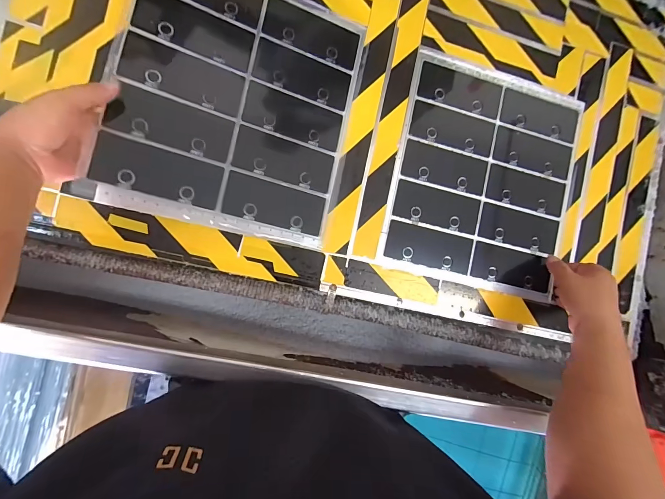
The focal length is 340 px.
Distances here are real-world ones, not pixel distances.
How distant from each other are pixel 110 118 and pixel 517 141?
553mm

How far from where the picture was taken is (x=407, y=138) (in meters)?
0.491

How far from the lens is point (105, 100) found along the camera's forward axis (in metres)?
0.344

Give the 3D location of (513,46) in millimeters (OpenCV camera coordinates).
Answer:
(280, -313, 521)

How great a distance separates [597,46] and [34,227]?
0.850 metres

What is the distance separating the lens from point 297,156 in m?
0.447

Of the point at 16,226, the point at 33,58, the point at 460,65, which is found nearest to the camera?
the point at 16,226

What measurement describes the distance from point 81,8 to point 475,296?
0.650 m

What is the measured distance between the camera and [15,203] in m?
0.296

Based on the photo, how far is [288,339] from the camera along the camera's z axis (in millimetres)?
584

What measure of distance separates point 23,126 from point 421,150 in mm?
455

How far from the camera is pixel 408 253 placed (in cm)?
48.7

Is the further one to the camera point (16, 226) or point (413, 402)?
point (413, 402)

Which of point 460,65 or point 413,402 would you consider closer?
point 413,402

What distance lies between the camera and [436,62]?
49.9 centimetres

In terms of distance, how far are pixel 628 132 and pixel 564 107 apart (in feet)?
0.404

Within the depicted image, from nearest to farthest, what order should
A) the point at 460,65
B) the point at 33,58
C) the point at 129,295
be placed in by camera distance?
1. the point at 33,58
2. the point at 460,65
3. the point at 129,295

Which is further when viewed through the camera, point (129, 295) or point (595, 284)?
point (129, 295)

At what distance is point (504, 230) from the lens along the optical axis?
0.510 metres

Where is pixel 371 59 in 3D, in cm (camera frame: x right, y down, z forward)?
(5.6, -27.3, 48.5)

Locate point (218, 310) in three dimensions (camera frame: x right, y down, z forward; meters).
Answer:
(-0.214, 0.115, 0.634)

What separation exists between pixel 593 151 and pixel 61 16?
779 mm

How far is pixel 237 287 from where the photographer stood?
469 millimetres
